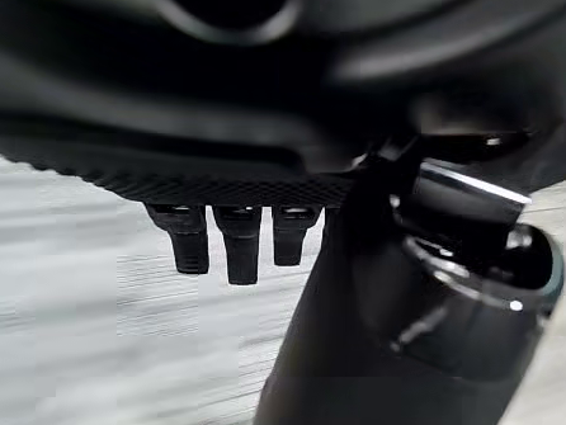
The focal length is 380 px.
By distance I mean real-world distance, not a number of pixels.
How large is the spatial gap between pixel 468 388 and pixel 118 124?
78 millimetres

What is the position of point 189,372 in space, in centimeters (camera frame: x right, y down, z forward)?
(-14.6, 25.0, 58.6)

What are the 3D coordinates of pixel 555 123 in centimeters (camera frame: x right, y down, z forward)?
(4.5, -1.5, 6.4)

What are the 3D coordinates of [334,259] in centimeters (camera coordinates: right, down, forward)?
(1.1, 1.0, 8.4)

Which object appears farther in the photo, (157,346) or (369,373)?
(157,346)

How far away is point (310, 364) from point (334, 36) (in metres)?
0.070

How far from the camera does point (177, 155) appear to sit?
67mm

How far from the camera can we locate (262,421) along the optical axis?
0.108 meters

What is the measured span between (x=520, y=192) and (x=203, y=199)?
62mm

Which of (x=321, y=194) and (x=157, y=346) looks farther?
(x=157, y=346)

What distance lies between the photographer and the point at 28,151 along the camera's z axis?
0.066m

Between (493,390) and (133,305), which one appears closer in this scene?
(493,390)

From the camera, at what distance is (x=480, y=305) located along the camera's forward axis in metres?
0.062

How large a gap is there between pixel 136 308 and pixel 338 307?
61.0cm

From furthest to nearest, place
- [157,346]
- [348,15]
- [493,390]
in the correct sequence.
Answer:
[157,346], [493,390], [348,15]

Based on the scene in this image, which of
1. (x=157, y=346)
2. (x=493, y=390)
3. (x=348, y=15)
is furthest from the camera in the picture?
(x=157, y=346)

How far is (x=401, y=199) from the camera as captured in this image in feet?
0.230

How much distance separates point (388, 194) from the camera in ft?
0.236

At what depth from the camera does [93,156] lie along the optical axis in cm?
6.7

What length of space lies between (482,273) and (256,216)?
7.1 centimetres

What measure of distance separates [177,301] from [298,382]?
1.937ft

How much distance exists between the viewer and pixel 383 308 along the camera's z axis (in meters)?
0.072

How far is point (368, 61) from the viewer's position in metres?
0.053
